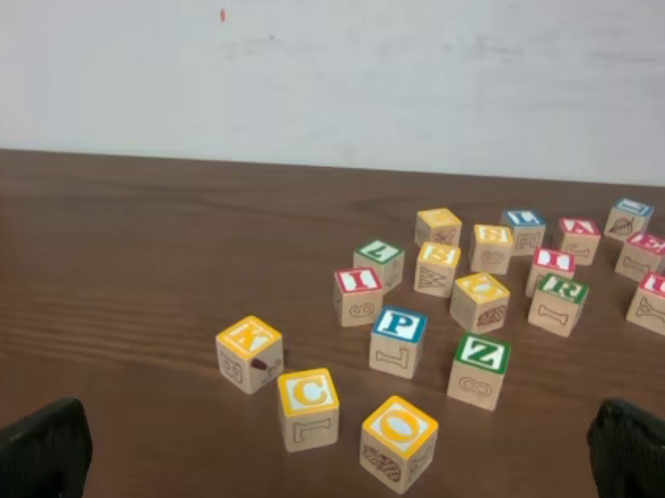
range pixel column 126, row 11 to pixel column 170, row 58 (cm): 6.5
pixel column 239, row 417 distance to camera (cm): 29.9
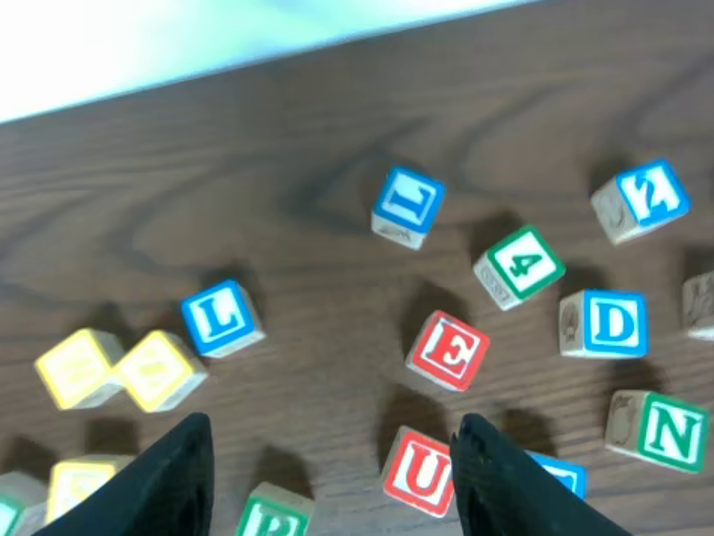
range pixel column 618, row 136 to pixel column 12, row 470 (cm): 39.5
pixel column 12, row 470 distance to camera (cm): 25.3
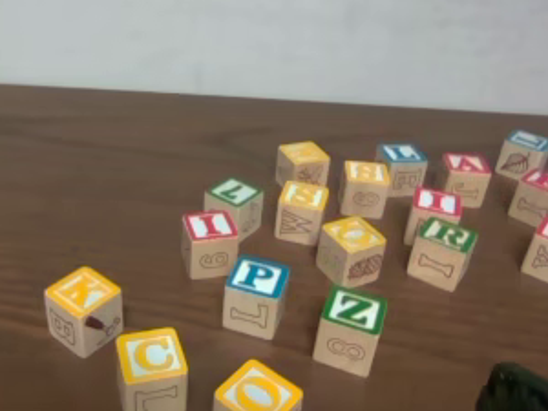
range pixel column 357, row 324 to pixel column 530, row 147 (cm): 27.1
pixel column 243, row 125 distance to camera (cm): 55.8
